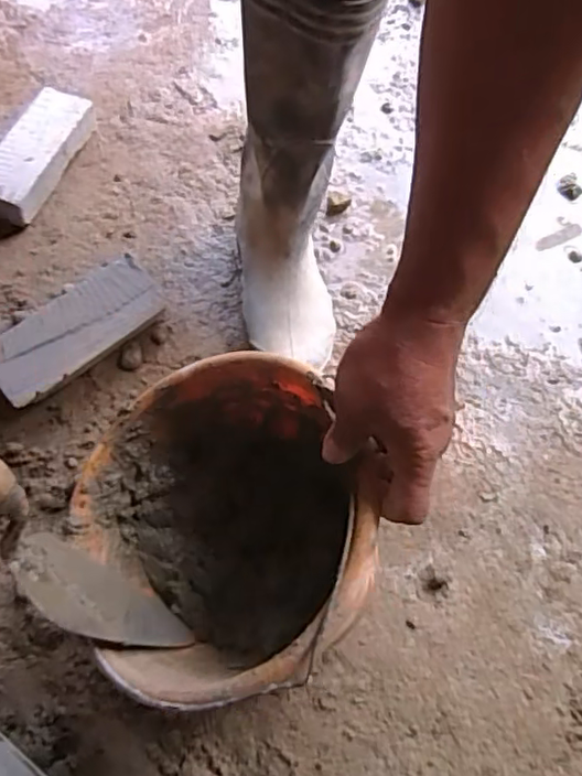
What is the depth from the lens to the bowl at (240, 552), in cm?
50.3
